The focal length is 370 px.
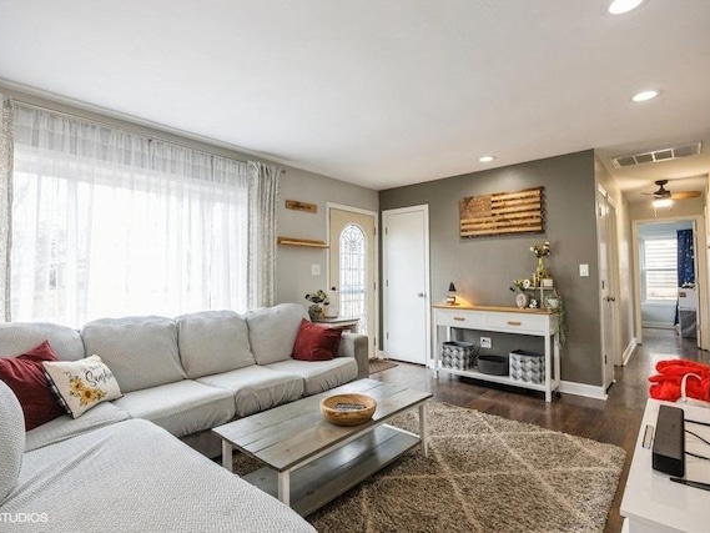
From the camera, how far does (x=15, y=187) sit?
2.33 m

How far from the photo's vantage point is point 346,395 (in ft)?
7.34

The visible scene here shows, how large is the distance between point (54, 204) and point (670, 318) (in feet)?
34.6

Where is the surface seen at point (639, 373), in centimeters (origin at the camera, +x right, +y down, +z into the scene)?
(338, 128, 454)

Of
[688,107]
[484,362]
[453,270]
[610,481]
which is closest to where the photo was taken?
[610,481]

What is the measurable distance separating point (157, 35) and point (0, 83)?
1.31 meters

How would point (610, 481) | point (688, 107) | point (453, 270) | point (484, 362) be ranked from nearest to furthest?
point (610, 481), point (688, 107), point (484, 362), point (453, 270)

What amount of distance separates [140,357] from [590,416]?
3.56 m

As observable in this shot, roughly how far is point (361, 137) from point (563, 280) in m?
2.50

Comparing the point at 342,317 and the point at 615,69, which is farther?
the point at 342,317

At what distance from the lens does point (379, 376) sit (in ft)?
14.4

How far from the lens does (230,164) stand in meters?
3.55

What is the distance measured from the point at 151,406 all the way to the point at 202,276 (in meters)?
1.43

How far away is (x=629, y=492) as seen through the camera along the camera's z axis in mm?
1178

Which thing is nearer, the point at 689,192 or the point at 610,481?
the point at 610,481

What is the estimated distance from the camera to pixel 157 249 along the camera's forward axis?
3010mm

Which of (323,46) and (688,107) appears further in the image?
(688,107)

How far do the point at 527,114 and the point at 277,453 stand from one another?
2.89 meters

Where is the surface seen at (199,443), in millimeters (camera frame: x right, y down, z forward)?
(-949, 1075, 2208)

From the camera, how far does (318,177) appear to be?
452cm

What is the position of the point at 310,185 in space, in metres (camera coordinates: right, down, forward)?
(-0.54, -0.97, 4.41)

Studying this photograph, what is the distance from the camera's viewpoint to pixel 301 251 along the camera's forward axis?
425 centimetres

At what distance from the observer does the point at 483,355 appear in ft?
14.1
